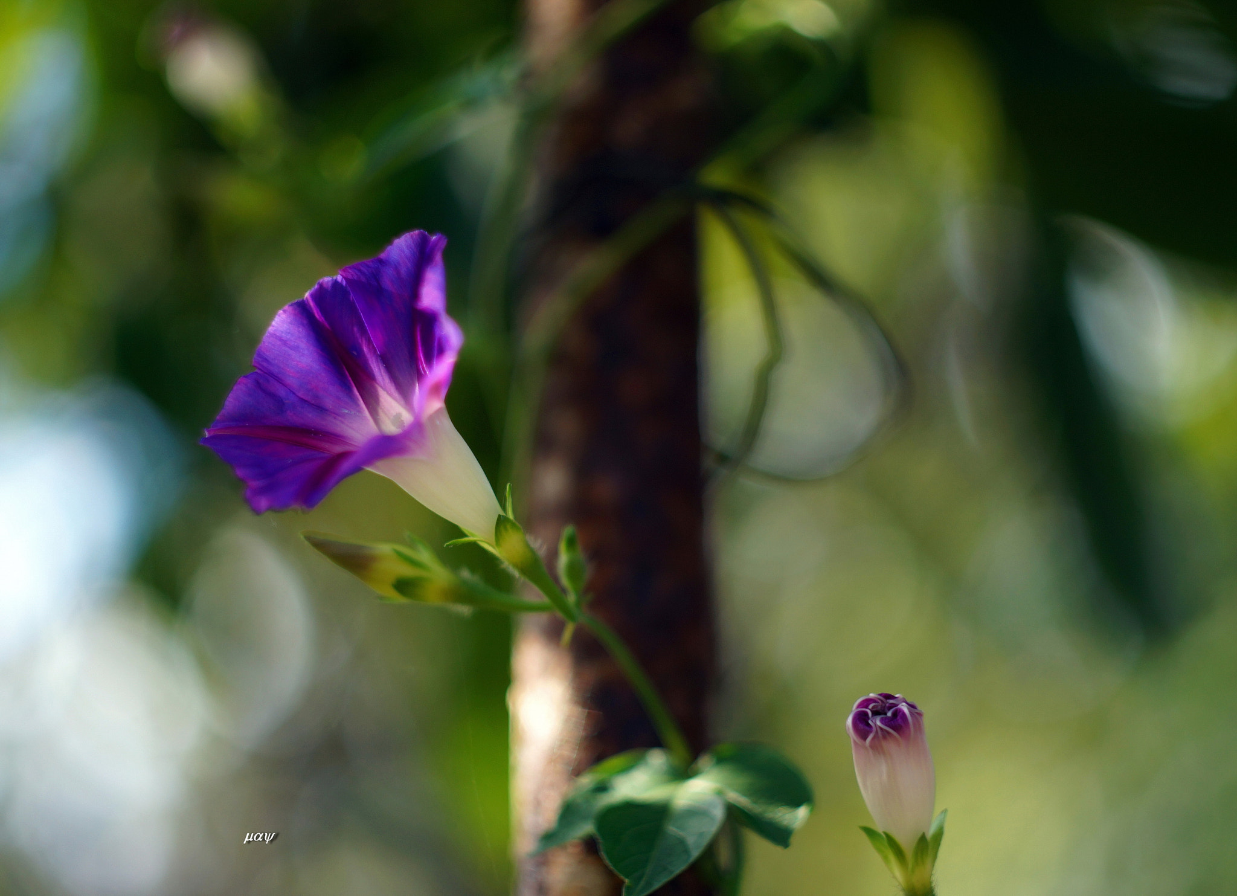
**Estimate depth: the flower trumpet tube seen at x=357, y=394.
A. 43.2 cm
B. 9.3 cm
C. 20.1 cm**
C

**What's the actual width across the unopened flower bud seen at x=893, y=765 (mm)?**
11 mm

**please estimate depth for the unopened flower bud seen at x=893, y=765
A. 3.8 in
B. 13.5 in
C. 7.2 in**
C

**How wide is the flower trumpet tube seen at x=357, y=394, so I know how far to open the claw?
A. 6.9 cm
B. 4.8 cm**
B

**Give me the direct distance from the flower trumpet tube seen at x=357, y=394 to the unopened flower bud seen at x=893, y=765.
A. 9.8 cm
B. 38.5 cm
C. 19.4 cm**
A

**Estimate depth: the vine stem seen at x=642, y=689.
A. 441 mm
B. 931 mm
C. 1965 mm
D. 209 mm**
D

